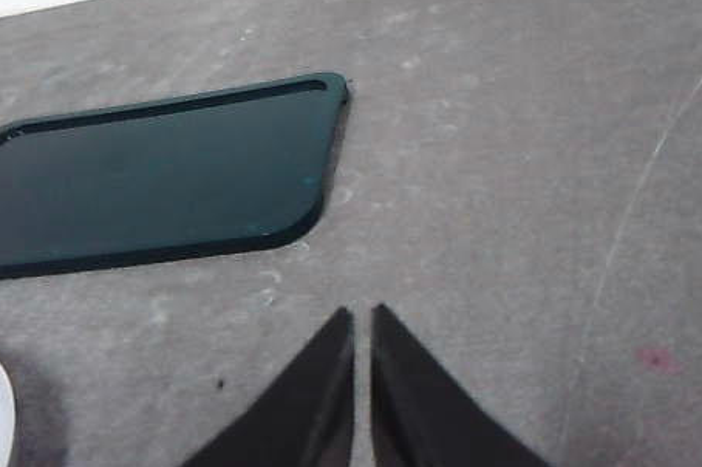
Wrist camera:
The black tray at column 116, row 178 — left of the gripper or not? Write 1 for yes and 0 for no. 1
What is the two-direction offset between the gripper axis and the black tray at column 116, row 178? left 14.4 centimeters / down 8.7 centimeters
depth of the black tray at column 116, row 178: ~41.4 centimeters
